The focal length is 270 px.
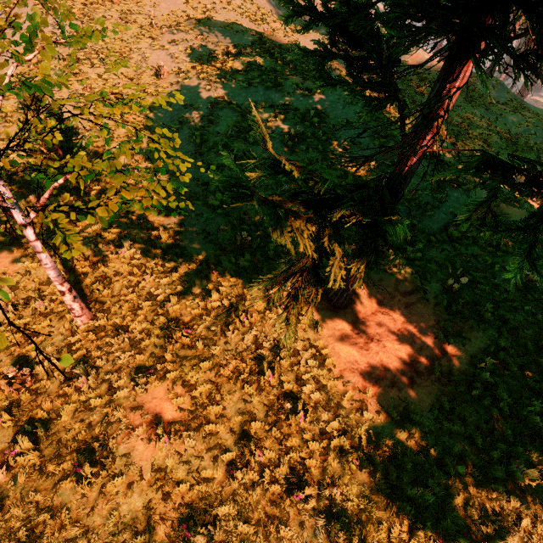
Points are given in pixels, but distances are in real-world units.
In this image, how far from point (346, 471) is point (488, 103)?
31988 millimetres

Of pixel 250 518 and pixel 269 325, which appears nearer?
pixel 250 518

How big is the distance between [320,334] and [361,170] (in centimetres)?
764

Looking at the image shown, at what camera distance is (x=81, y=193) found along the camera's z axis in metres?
10.0

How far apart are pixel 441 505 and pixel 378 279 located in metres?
5.50

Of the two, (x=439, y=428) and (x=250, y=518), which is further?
(x=439, y=428)

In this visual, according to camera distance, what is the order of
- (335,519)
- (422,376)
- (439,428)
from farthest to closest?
(422,376) → (439,428) → (335,519)

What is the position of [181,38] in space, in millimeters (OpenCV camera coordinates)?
(-5403, -13926, 16234)

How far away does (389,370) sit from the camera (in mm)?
6719

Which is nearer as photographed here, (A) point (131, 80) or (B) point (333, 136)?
(B) point (333, 136)

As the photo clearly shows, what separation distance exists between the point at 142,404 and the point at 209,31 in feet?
68.7

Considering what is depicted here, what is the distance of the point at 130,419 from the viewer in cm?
571

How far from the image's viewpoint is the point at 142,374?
618 cm

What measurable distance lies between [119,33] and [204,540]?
2328 centimetres

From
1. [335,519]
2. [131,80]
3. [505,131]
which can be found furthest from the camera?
[505,131]

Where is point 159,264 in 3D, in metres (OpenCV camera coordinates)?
(-3.67, -0.24, 8.87)

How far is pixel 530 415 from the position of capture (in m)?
6.18

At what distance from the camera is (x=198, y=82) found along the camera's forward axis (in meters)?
14.0

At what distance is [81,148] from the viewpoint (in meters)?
8.99

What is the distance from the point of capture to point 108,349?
6.95m

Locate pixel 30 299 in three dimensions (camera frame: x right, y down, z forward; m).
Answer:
(-6.94, 0.79, 7.80)

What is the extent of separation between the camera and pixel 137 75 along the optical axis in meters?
14.7

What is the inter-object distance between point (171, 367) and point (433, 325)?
7.14m
